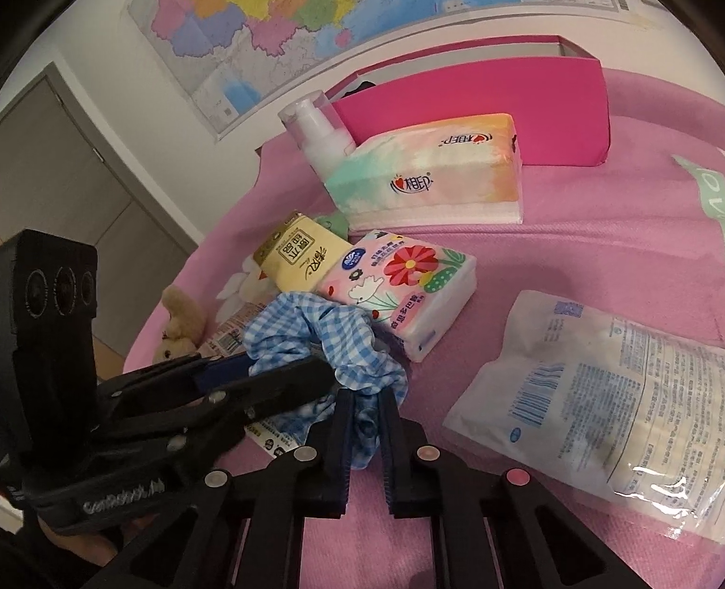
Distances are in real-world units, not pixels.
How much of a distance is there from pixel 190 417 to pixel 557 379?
12.1 cm

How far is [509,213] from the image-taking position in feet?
0.49

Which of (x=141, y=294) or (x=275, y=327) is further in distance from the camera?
(x=141, y=294)

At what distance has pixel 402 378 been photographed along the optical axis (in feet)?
0.37

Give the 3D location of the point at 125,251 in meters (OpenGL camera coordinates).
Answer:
(-1.090, 0.232, -1.005)

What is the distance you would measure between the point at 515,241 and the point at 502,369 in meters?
0.09

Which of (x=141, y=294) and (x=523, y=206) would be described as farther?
(x=141, y=294)

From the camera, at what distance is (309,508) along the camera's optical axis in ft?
0.19

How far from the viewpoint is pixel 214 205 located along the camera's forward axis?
0.99 m

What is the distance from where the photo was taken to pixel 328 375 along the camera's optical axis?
116 millimetres

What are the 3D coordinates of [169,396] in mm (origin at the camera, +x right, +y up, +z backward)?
(-100, -50, -119)

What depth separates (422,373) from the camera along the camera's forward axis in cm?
12.9

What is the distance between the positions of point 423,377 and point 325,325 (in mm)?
50

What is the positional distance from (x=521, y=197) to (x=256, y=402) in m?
0.18

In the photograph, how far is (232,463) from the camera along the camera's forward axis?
13.8 centimetres

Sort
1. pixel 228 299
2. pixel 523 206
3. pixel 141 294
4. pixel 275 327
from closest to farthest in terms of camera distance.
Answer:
pixel 275 327
pixel 523 206
pixel 228 299
pixel 141 294

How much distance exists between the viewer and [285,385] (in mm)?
105
